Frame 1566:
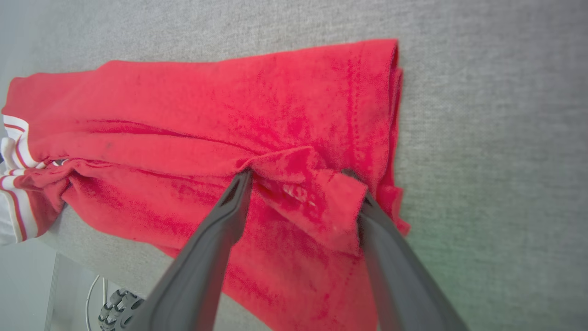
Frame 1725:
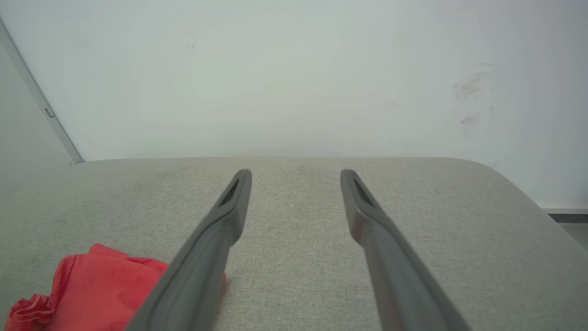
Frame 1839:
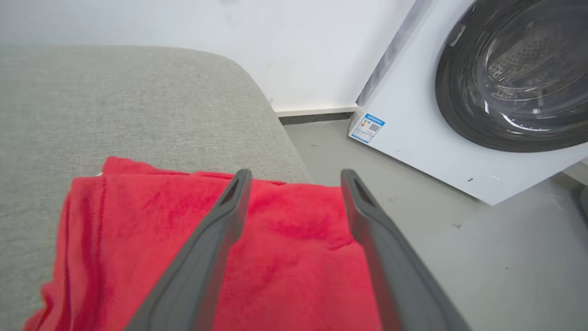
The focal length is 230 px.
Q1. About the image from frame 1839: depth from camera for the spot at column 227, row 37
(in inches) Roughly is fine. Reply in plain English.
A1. Somewhere near 19 inches.

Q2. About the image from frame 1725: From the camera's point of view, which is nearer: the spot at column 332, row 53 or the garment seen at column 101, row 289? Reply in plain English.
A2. The garment seen at column 101, row 289 is closest.

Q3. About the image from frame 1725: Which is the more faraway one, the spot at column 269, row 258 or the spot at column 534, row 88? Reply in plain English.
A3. The farther one is the spot at column 534, row 88.

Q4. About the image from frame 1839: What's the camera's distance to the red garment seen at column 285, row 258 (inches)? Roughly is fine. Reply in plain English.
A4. The depth is 6 inches.

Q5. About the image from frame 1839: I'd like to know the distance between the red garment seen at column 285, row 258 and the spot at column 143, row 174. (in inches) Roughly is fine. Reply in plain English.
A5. That's roughly 5 inches.

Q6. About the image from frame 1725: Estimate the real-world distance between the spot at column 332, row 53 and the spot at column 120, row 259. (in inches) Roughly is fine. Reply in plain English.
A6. Roughly 23 inches.

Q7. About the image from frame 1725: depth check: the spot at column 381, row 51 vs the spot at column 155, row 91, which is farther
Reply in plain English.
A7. The spot at column 155, row 91.

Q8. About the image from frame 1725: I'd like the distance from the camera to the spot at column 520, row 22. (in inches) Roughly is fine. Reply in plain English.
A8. It's about 18 inches away.

